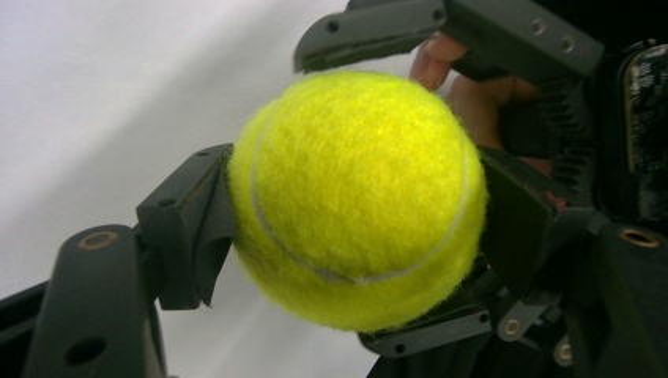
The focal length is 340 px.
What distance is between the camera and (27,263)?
0.125 meters

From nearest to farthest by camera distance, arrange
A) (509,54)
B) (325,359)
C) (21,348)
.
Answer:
(21,348), (509,54), (325,359)

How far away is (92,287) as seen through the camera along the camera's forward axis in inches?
2.31

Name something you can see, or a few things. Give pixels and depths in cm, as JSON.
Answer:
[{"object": "ball", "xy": [355, 196], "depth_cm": 7.1}]

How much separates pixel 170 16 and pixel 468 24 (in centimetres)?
11.7

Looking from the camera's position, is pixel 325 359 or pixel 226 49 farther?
pixel 325 359

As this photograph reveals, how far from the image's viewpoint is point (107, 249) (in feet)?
0.225

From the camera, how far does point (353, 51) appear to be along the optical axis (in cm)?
8.9

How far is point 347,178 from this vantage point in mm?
72

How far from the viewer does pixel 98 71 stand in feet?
0.430

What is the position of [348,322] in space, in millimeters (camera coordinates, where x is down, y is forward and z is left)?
(31, 80, -3)

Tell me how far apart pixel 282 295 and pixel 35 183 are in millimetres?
111

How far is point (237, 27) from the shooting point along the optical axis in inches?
6.03

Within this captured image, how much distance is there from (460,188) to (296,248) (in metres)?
0.039

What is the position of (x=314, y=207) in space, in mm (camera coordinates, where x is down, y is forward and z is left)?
(4, 73, 4)

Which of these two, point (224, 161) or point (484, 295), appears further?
point (484, 295)

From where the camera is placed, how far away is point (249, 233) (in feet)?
0.264

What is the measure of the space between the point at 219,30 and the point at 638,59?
0.151 metres
